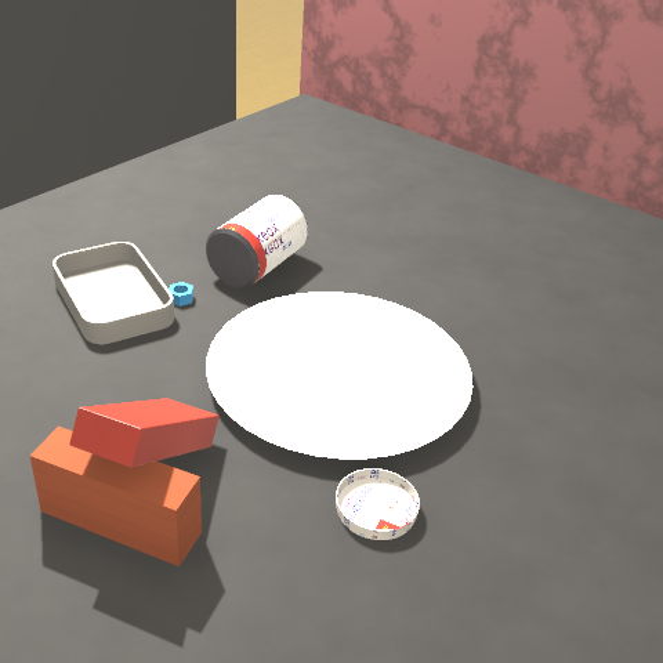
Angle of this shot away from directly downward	54 deg
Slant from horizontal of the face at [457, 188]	0 deg
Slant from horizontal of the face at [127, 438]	55 deg
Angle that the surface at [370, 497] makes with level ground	0 deg
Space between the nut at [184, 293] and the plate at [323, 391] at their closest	6.8cm
